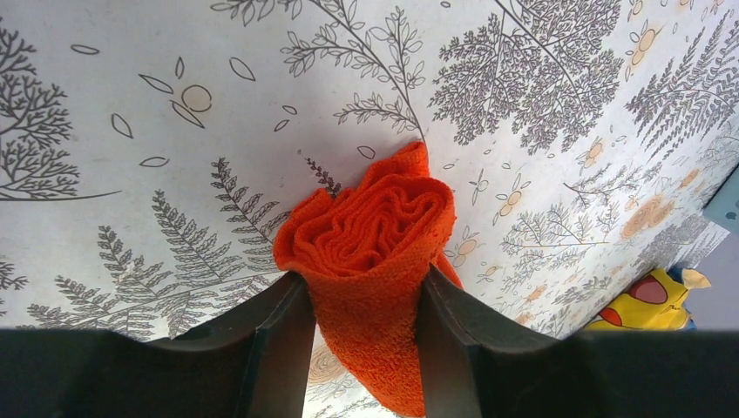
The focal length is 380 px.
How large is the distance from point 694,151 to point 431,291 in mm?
315

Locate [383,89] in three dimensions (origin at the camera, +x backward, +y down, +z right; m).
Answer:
(-0.123, -0.041, 0.004)

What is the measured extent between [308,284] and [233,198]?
3.7 cm

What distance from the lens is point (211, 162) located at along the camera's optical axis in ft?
0.360

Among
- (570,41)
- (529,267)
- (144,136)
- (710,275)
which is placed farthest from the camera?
(710,275)

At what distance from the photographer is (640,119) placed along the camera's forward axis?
220 millimetres

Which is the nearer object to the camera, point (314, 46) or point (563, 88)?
point (314, 46)

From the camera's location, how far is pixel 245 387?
0.060 m

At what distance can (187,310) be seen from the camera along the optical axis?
137mm

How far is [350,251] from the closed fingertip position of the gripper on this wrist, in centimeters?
2.3

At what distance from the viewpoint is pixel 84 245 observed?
105 millimetres

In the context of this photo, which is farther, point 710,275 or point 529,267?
point 710,275

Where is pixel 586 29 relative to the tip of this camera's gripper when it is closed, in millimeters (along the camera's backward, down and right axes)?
(-5, -96, 92)

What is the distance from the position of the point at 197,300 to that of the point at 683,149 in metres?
0.341

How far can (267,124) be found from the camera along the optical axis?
11.1 cm

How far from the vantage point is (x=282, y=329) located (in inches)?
3.29

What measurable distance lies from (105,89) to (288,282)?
0.066 metres

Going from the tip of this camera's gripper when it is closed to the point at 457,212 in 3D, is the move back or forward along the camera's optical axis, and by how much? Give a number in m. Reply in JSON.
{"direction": "forward", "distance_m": 0.035}

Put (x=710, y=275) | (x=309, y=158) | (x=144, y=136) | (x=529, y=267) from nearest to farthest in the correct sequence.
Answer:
(x=144, y=136) → (x=309, y=158) → (x=529, y=267) → (x=710, y=275)

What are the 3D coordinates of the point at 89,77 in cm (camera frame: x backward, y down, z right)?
(-8.4, -3.1, -6.4)

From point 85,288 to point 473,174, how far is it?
0.152 metres

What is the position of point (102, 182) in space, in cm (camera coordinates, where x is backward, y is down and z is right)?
(-9.8, -0.8, -7.1)

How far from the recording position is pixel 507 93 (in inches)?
6.02

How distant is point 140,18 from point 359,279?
85 mm

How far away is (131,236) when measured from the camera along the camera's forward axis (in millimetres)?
111

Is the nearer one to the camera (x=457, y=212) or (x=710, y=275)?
(x=457, y=212)

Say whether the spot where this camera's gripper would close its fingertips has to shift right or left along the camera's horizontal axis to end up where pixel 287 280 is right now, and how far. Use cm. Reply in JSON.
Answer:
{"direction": "left", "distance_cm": 2.2}
